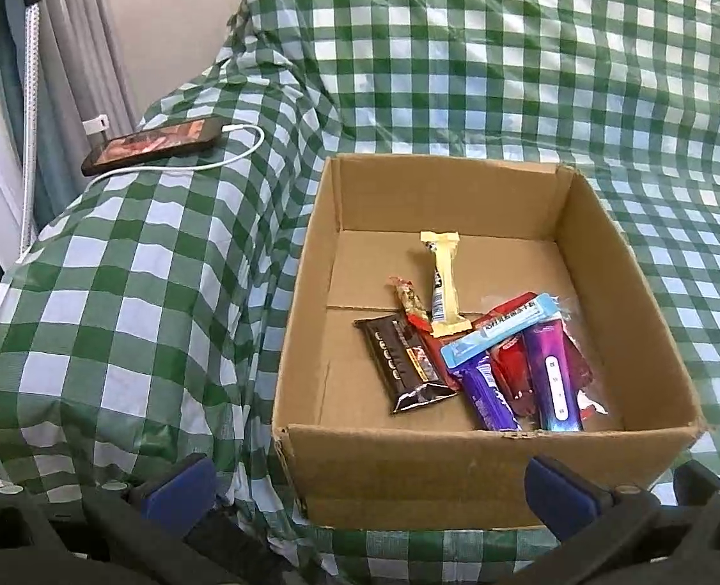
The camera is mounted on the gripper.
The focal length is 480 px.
**Estimate the camera's range to the light blue bar near (505, 328).
[a] 16 inches
[b] 92 inches
[c] 51 inches
[d] 29 inches**
[a]

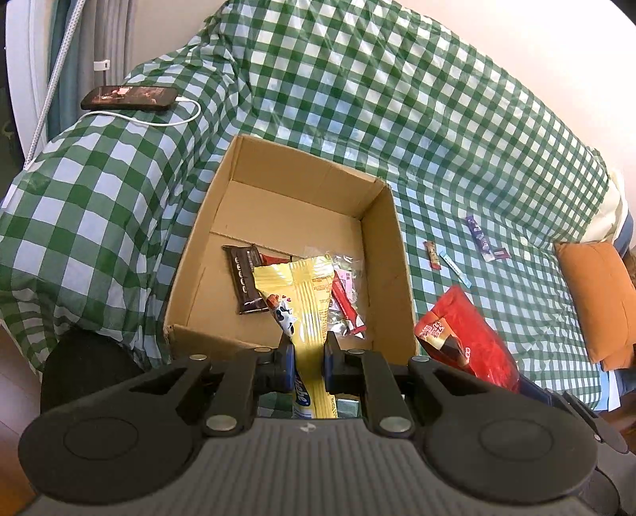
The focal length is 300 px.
**Estimate the camera's range to the spot at (242, 213).
[a] 19 inches
[b] 9 inches**
[a]

